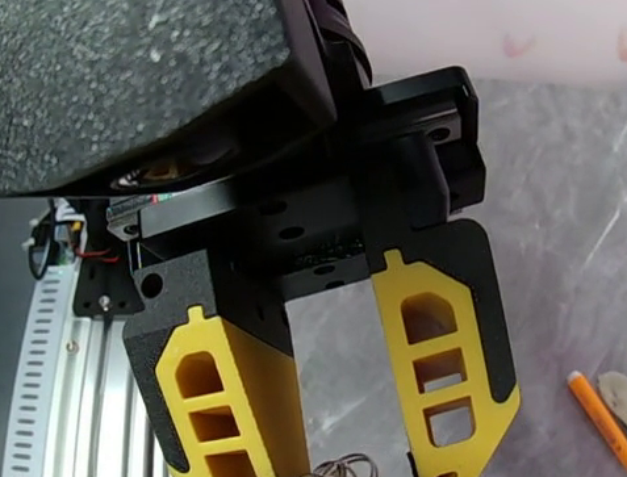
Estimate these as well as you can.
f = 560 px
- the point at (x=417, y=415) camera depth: 11.1 centimetres
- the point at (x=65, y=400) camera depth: 41.3 centimetres
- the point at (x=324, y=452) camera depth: 40.2 centimetres
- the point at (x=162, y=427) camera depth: 11.9 centimetres
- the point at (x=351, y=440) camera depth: 41.0 centimetres
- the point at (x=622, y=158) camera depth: 64.5 centimetres
